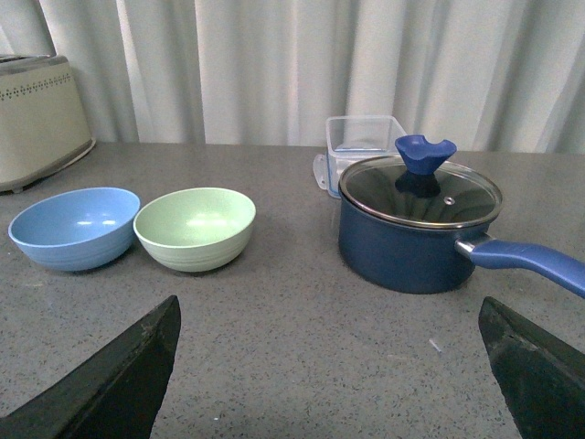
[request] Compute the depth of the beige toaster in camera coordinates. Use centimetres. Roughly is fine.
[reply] Somewhere near 62 cm.
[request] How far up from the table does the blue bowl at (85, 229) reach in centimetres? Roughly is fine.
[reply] It's 6 cm tall.
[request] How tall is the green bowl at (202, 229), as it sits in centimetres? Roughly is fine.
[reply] It stands 6 cm high.
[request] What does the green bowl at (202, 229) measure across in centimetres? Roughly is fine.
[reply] 12 cm, roughly.
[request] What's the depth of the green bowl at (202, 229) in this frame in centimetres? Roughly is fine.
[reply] I'd say 47 cm.
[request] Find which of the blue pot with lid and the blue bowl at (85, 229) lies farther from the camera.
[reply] The blue bowl is farther.
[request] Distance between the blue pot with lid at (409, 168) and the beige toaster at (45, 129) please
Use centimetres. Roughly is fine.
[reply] ~61 cm
